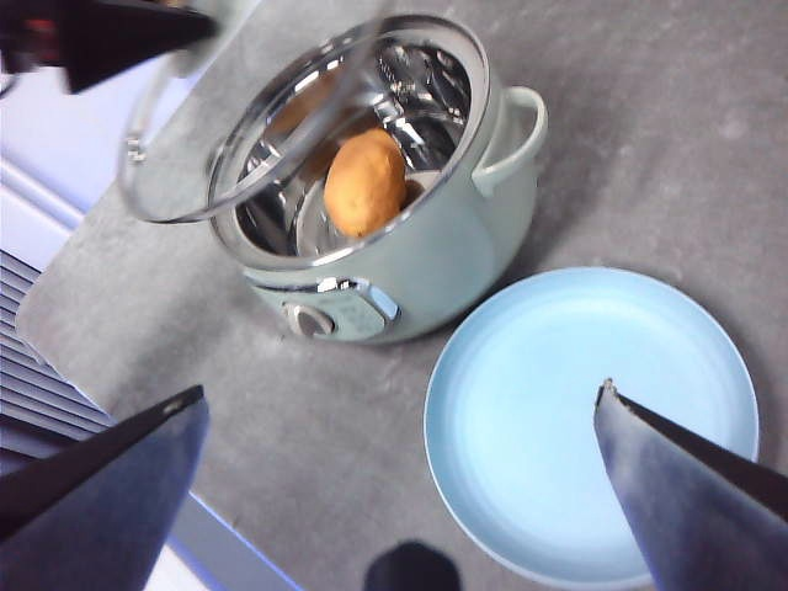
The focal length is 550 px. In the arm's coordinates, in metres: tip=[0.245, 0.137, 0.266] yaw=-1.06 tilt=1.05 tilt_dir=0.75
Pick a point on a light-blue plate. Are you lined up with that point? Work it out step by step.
Light-blue plate: at (512, 452)
Spot straight below the gripper: (567, 574)
Offset right in the image ~ -0.025 m
Offset up in the image ~ 0.076 m
Image right, in the arm's axes = (cos(yaw), sin(yaw)) = (cos(-1.06), sin(-1.06)) = (0.489, -0.872)
Image up, in the arm's axes = (-sin(yaw), cos(yaw)) = (0.872, 0.489)
Move = offset right * image right + offset up * image up = -0.025 * (0.489, -0.872) + 0.076 * (0.872, 0.489) = (0.054, 0.059) m
Target = tip + move = (0.245, 0.137) + (0.054, 0.059) = (0.299, 0.196) m
Length of the move = sqrt(0.054**2 + 0.059**2) = 0.080 m
Lined up (within 0.02 m)? 0.080 >= 0.02, so no
